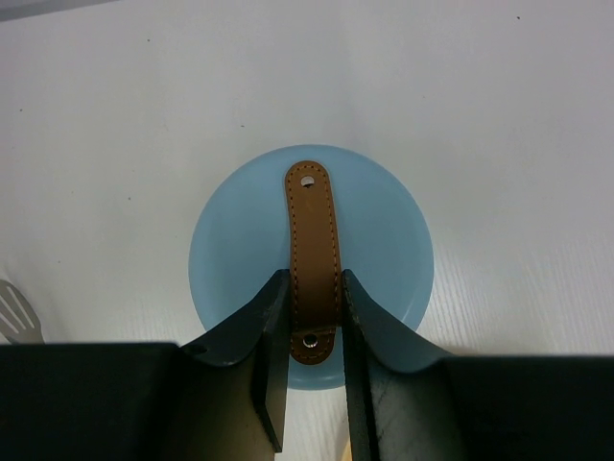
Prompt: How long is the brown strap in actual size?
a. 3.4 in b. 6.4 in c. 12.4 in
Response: a.

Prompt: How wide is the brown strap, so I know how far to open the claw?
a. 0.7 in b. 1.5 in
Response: a.

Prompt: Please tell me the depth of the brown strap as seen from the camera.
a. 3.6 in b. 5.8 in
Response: b.

